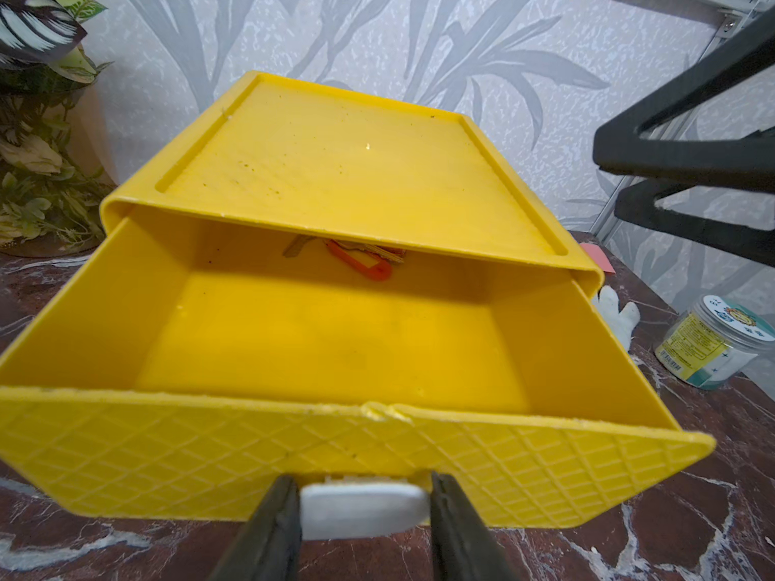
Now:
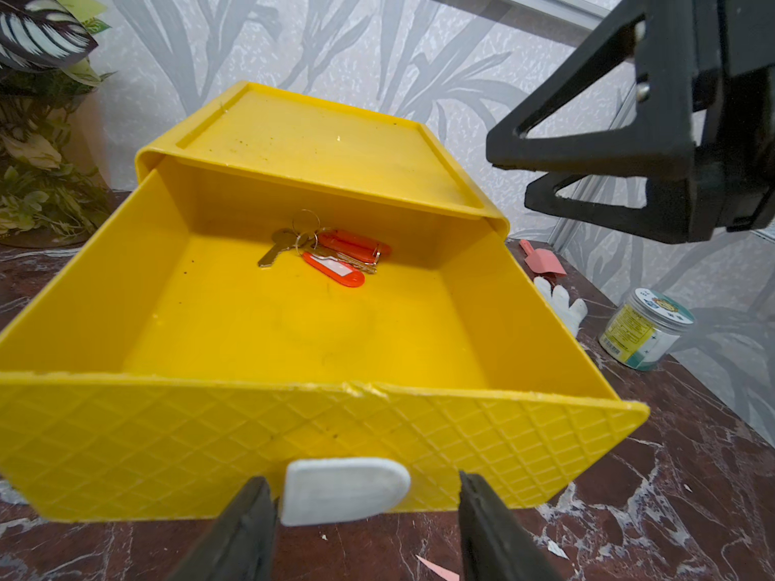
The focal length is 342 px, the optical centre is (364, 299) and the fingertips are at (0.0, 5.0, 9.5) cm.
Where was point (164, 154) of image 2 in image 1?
[135, 204]
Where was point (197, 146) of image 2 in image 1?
[187, 180]
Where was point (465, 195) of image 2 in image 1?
[536, 229]
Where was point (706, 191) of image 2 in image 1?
out of view
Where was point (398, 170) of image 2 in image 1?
[445, 190]
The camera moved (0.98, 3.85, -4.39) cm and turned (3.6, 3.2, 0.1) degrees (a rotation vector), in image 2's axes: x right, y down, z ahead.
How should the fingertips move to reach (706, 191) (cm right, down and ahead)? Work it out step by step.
Same point in image 1: out of view, so can't triangulate
Estimated depth ≈ 13.4 cm
Right of the camera ≈ 13.4 cm
Down from the camera ≈ -4.0 cm
Offset = (right, down, depth) - fingertips = (13.4, -4.0, 13.4) - (0.0, 5.0, 9.5) = (13.4, -9.0, 3.9) cm
Between the fingers? no
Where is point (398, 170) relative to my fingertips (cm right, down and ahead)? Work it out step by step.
Same point in image 1: (445, 190)
Lens distortion: small
With the camera's turn undone = (445, 190) rotated by (-3.6, -3.2, -0.1) degrees = (424, 214)
Disparity in y = 214 - 170 = 44 px
Pixels from centre = 214 - 299 = -85 px
Depth = (focal length * move down - pixels from centre * move ahead) / disparity = (342 * 3.85 - (-85) * (-4.39)) / 44 = (1316.7 - 373.15) / 44 = 943.55 / 44 = 21.4 cm
Right of the camera ≈ 2.2 cm
Down from the camera ≈ -7.6 cm
Offset = (right, down, depth) - fingertips = (2.2, -7.6, 21.4) - (0.0, 5.0, 9.5) = (2.2, -12.6, 11.9) cm
Between the fingers? no
